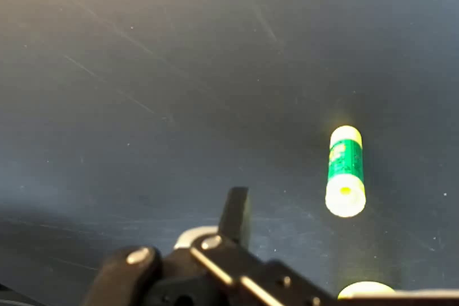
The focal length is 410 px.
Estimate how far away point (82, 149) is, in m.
0.476
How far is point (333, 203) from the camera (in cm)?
33.0
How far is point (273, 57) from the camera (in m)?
0.394
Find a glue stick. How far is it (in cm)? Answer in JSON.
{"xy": [345, 199], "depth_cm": 32.9}
